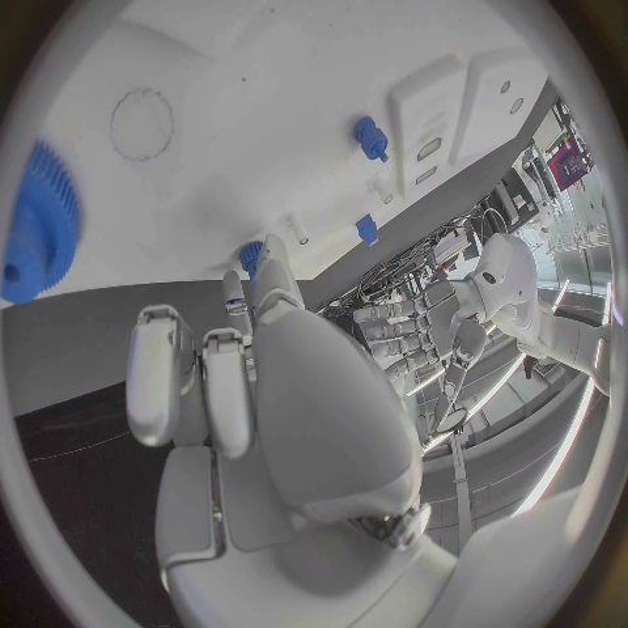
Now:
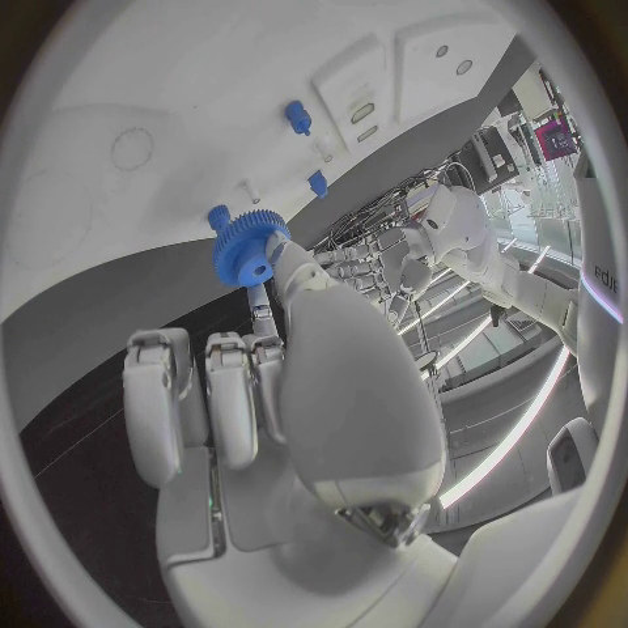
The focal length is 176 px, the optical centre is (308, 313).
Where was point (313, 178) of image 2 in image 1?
[362, 223]
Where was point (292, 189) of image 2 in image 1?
[337, 232]
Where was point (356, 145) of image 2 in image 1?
[412, 188]
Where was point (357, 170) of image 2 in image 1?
[401, 218]
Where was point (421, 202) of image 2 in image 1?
[449, 251]
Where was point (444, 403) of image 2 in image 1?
[467, 459]
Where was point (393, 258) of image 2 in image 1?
[441, 316]
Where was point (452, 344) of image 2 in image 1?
[475, 397]
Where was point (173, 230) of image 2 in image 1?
[194, 264]
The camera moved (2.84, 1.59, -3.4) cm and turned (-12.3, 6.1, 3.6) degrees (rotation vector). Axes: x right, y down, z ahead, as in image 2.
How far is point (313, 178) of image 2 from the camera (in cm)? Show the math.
In image 1: (362, 223)
Lens distortion: too large to triangulate
Depth by eye ≈ 19.0 cm
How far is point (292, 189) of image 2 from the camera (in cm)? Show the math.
In image 1: (337, 232)
Lens distortion: too large to triangulate
Depth by eye ≈ 20.0 cm
